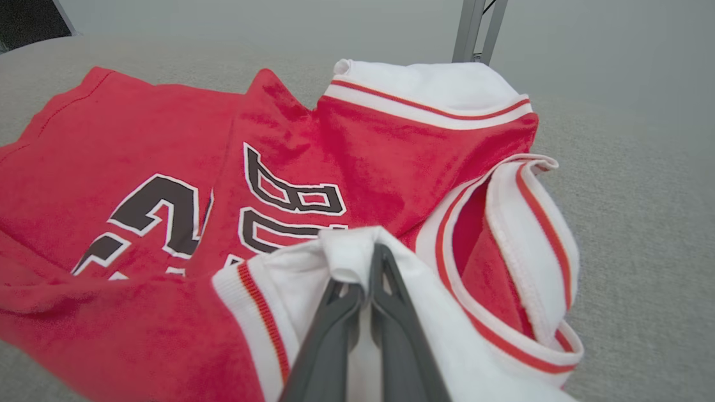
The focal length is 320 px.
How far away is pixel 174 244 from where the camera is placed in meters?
0.155

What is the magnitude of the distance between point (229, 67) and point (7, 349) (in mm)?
280

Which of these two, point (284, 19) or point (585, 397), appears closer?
point (585, 397)

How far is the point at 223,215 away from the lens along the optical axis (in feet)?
0.493

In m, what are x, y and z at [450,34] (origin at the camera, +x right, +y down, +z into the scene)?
(0.159, -0.285, 0.540)

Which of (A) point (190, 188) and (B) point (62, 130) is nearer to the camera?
(A) point (190, 188)

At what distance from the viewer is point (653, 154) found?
239 mm

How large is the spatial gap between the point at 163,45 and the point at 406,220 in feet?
1.344

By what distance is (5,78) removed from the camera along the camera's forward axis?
1.058ft

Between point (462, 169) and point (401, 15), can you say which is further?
point (401, 15)

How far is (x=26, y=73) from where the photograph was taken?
0.329m

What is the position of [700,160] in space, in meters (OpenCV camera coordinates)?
(0.273, -0.033, 0.240)

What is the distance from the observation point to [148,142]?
0.212 meters

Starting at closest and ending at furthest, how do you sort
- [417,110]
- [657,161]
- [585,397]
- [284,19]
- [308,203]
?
1. [585,397]
2. [308,203]
3. [417,110]
4. [657,161]
5. [284,19]

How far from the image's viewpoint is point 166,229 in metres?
0.161

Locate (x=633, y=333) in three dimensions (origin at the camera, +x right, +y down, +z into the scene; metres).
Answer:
(0.124, 0.060, 0.137)

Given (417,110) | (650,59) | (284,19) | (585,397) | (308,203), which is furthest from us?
(284,19)

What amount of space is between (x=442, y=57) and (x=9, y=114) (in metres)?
0.580

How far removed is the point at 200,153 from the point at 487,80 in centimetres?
19.9

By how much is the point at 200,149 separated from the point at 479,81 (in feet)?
0.638

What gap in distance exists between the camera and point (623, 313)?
5.65 inches

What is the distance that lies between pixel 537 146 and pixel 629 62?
421 mm

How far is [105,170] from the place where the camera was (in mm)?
194
